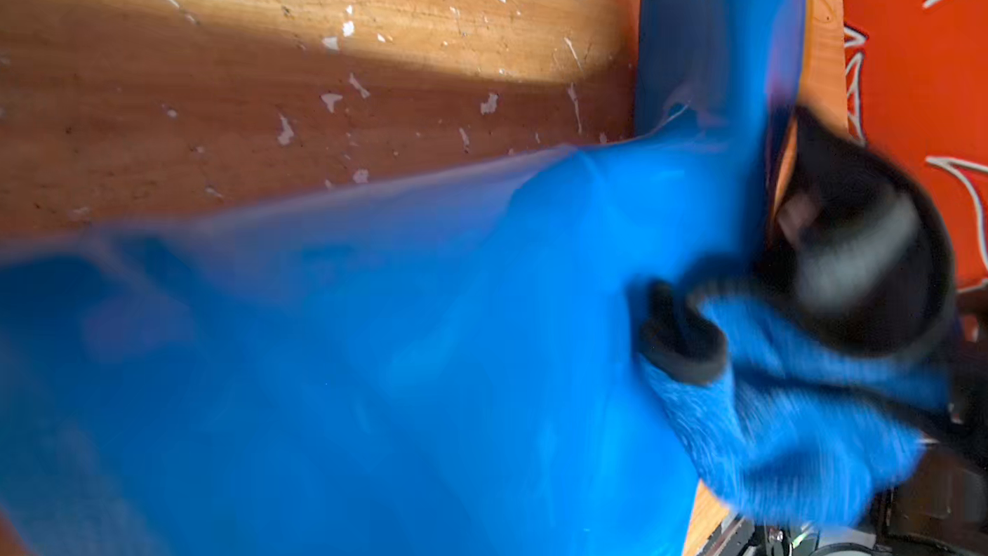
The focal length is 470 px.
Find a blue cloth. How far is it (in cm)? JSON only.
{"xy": [795, 450], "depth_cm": 19.5}
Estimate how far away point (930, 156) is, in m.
0.572
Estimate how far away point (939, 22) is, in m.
0.539
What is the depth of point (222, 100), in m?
0.131
